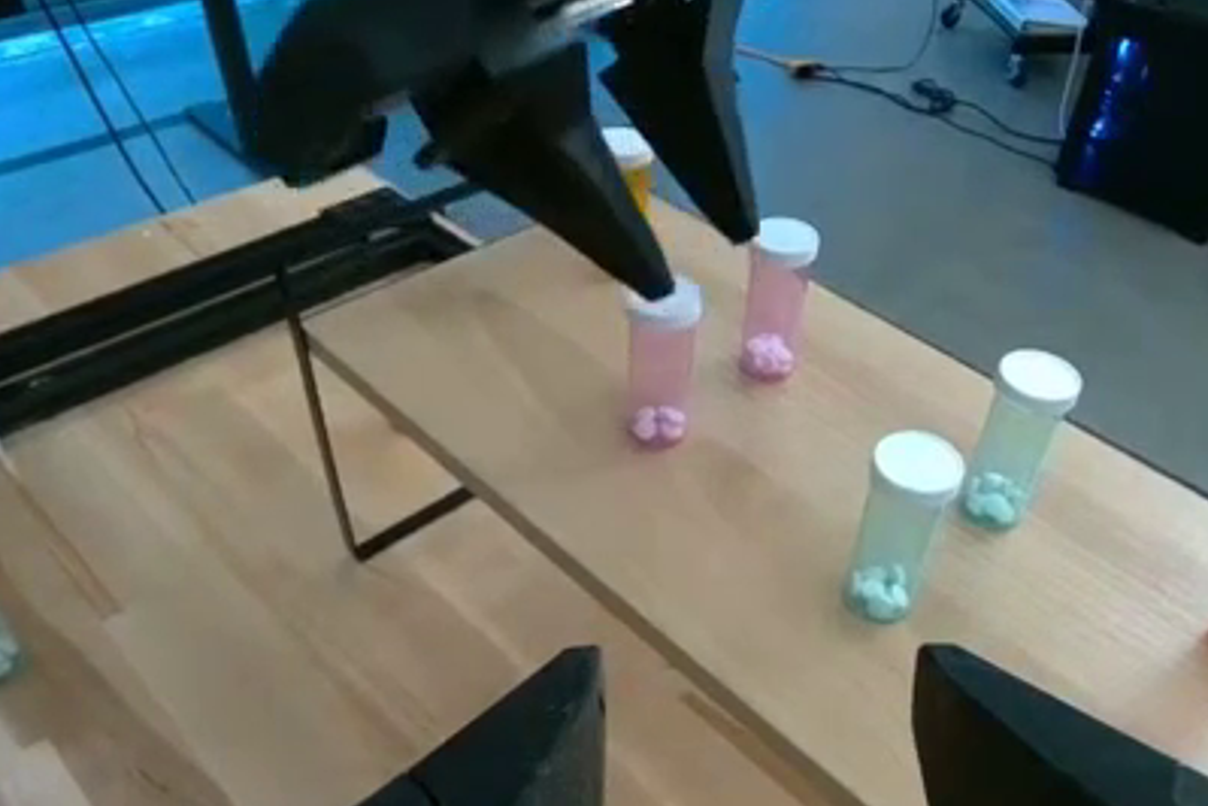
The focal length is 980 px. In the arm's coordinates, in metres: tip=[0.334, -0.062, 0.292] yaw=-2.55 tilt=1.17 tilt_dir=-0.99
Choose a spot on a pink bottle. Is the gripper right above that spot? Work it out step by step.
Pink bottle: pixel (664, 368)
Going straight down, the gripper lands: below the picture
Gap right in the picture ≈ -0.016 m
Gap up in the picture ≈ 0.227 m
Picture right, in the arm's axes = (cos(yaw), sin(yaw)) = (cos(-2.55), sin(-2.55)) = (-0.830, -0.558)
Picture up, in the arm's axes = (-sin(yaw), cos(yaw)) = (0.558, -0.830)
Move = gap right × picture right + gap up × picture up = -0.016 × (-0.830, -0.558) + 0.227 × (0.558, -0.830) = (0.140, -0.179) m
New position = tip + move = (0.334, -0.062) + (0.140, -0.179) = (0.474, -0.241) m
Distance to move = √(0.140² + (-0.179)²) = 0.227 m
Lined up (within 0.02 m)? 0.227 ≥ 0.02, so no
